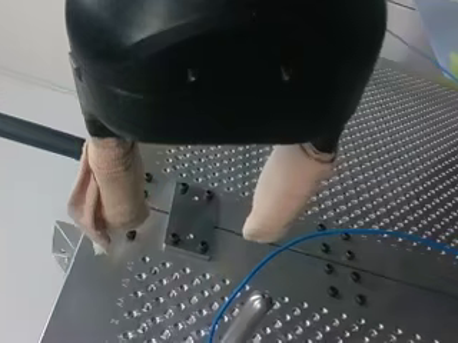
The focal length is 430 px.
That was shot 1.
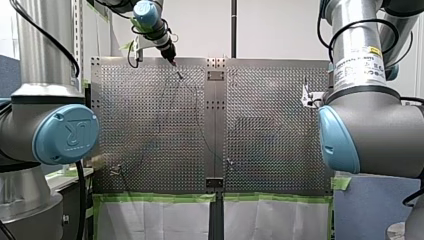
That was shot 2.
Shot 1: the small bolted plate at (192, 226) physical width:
6 cm
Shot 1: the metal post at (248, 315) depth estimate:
22 cm
